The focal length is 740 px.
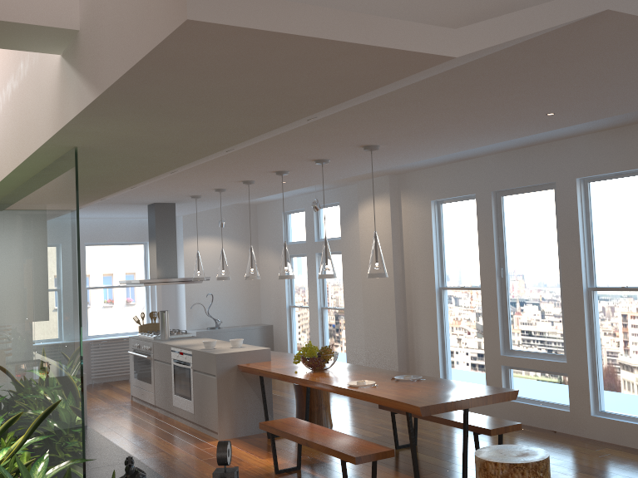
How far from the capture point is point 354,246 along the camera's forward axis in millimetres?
9800

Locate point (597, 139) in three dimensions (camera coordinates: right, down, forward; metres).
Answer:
(2.45, -0.88, 6.44)

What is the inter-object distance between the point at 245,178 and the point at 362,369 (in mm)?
2145

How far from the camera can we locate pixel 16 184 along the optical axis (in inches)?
193

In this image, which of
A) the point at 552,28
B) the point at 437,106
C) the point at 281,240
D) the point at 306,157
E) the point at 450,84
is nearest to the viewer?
the point at 552,28

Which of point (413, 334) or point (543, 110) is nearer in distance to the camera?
point (543, 110)

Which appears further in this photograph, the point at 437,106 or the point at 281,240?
the point at 281,240

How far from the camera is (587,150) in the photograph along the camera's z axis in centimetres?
654

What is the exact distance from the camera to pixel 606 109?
4.51 m

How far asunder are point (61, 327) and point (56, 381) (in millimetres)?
336

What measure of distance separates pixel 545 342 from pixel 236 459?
10.2 feet

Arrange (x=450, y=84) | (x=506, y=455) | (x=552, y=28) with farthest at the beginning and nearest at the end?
(x=506, y=455) → (x=450, y=84) → (x=552, y=28)

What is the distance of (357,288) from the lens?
9.77 m

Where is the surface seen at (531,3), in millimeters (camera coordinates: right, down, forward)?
(766, -850, 2642)

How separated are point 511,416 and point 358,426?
1.54 m

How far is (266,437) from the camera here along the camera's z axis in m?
7.21

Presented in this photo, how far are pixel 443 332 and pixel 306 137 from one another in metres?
4.05

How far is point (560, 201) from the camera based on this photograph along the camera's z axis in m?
6.81

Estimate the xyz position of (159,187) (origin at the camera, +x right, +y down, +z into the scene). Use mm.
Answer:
(-1648, -533, 7618)

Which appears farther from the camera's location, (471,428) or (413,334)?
(413,334)

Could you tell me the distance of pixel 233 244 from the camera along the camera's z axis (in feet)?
39.6

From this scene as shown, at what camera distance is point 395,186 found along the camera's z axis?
8945 millimetres

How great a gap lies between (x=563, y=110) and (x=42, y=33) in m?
3.04
